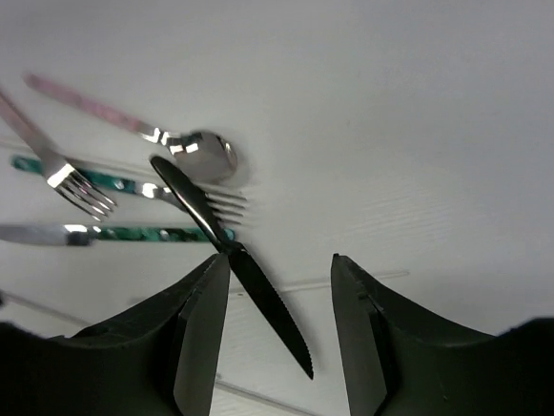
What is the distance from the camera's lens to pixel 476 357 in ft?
0.137

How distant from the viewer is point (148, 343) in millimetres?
65

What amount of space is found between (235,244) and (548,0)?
31.6 centimetres

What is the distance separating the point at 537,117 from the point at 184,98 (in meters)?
0.286

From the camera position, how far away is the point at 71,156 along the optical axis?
32.5cm

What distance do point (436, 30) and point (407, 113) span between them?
0.072 metres

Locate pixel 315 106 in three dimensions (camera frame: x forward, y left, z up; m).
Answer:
(0.309, -0.031, 0.083)

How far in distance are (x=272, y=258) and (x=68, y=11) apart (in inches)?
11.07

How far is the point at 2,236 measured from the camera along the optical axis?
1.071 ft

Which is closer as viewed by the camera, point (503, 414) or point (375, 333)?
point (503, 414)

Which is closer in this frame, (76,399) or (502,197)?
(76,399)

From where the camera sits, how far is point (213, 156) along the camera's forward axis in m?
0.295

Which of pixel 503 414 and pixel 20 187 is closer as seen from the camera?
pixel 503 414

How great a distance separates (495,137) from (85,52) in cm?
35.2

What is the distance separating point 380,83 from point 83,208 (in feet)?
0.888

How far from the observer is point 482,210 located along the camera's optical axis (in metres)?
0.293

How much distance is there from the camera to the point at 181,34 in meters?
0.321

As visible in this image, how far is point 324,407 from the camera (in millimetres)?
297

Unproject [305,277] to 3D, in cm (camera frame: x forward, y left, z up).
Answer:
(30.3, -2.3, -5.6)

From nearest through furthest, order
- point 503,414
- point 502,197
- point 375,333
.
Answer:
1. point 503,414
2. point 375,333
3. point 502,197

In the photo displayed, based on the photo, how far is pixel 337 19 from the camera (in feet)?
1.018

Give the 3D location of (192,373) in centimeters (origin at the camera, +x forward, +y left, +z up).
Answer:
(9.3, 2.1, -4.1)

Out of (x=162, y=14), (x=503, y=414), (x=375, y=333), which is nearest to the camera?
(x=503, y=414)
